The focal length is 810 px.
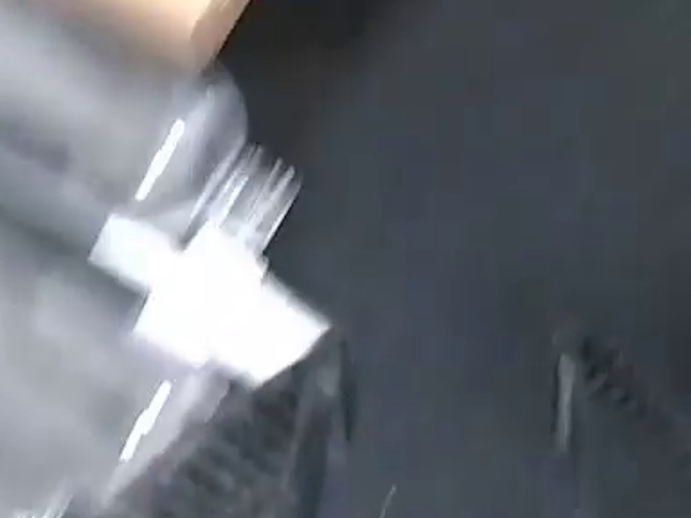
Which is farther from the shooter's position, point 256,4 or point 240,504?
point 256,4

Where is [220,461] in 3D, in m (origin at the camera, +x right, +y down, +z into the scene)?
(-0.015, 0.025, 0.104)

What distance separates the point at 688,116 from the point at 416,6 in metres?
0.078

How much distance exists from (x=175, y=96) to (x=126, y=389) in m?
0.070

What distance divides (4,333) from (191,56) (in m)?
0.075

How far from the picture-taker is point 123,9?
0.603ft

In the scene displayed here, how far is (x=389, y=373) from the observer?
0.208m

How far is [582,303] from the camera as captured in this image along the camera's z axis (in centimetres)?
21.2

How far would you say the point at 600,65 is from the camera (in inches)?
8.01

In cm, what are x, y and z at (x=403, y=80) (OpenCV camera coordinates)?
(1.4, -4.4, 19.8)

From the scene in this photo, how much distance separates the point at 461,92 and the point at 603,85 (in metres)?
0.038

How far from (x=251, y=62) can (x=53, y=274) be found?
66 millimetres

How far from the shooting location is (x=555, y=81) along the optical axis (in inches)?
7.98

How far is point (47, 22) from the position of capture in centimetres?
18.4

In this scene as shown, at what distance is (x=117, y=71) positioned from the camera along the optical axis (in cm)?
18.8

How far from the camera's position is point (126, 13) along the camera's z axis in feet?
0.603

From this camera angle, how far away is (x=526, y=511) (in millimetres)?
219

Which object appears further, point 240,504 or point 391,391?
point 391,391

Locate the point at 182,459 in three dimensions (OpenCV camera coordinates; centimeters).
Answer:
(-2.0, 2.5, 10.4)

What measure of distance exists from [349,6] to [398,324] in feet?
0.259
